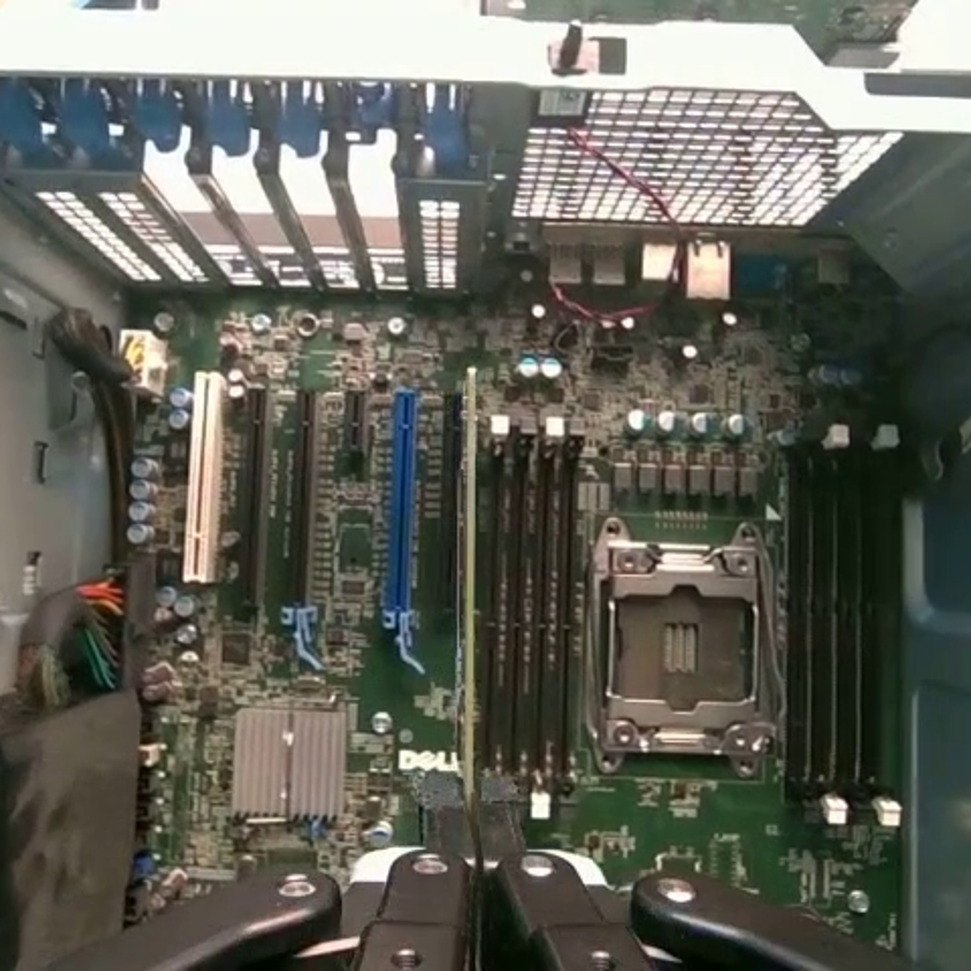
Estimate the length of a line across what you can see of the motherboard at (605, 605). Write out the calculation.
Real size ≈ 30.1 cm
Endpoints: (157, 610), (889, 602)
Apparent size = √((889 - 157)² + (610 - 602)²) = 732 px
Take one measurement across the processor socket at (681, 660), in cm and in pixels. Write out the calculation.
Real size ≈ 8.4 cm
Endpoints: (679, 545), (683, 754)
Apparent size = √((683 - 679)² + (754 - 545)²) = 209 px
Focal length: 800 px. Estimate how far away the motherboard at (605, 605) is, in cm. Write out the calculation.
Distance = focal length × real size / apparent size = 800 × 30.1 / 732 = 32.9 cm
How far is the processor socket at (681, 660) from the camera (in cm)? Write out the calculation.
Distance = focal length × real size / apparent size = 800 × 8.4 / 209 = 32.2 cm
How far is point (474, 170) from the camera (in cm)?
23.2
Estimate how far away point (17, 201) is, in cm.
25.4
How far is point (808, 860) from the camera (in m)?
0.32
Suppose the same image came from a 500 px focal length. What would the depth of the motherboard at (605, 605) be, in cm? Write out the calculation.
Distance = focal length × real size / apparent size = 500 × 30.1 / 732 = 20.6 cm
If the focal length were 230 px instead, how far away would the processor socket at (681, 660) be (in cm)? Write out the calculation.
Distance = focal length × real size / apparent size = 230 × 8.4 / 209 = 9.2 cm
